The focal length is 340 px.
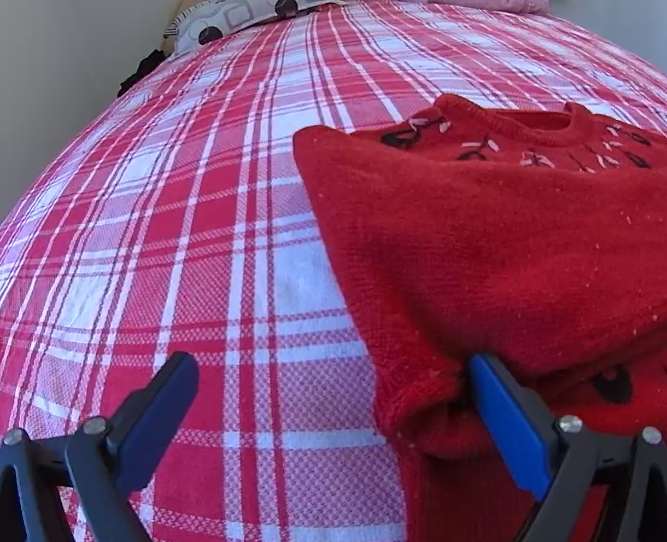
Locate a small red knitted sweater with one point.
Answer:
(531, 237)

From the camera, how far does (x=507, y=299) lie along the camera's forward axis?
0.102 metres

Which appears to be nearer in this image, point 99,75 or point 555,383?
point 555,383

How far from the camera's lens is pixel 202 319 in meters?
0.160

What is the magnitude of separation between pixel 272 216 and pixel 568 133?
0.248 m

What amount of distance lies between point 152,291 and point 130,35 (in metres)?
1.817

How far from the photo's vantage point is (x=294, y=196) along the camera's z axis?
20.8 cm

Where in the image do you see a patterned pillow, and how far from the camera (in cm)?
(252,11), 82.5 cm

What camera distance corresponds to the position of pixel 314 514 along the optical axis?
3.78 inches

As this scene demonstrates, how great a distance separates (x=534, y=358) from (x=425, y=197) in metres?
0.078

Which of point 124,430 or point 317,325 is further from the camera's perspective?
point 317,325

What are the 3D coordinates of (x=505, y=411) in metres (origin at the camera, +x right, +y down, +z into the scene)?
(0.048, 0.040, 0.079)

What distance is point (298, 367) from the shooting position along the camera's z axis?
13.6 cm

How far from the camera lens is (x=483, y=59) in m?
0.369

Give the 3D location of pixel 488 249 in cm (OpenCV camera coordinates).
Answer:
(5.9, -0.8, 11.7)

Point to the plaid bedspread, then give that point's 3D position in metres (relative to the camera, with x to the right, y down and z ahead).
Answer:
[175, 227], at (-0.110, -0.030, 0.213)

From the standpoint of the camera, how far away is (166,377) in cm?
9.1

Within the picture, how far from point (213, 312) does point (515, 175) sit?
0.170m

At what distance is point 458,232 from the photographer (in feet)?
0.396

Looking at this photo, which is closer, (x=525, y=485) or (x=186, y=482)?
(x=525, y=485)
